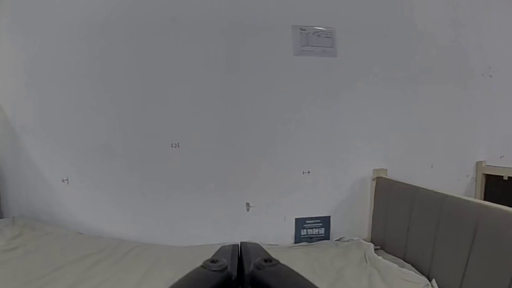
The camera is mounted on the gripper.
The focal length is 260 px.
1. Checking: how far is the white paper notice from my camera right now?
119.5 cm
